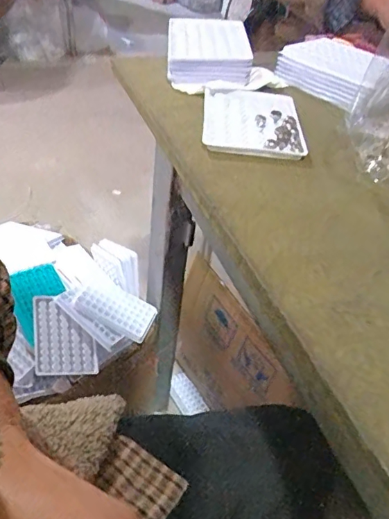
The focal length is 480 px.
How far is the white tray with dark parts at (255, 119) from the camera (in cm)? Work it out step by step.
Edges: (201, 138), (307, 146)
Real span ≈ 10.5 cm
Span in pixels = √((307 - 201)² + (146 - 138)²) = 106 px
Distance from the camera = focal length × real span / span in pixels = 480 × 10.5 / 106 = 47.5 cm
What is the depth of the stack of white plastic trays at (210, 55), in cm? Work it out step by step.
Edges: (167, 51), (252, 52)
Real span ≈ 10.1 cm
Span in pixels = √((252 - 167)² + (52 - 51)²) = 85 px
Distance from the camera = focal length × real span / span in pixels = 480 × 10.1 / 85 = 57.0 cm
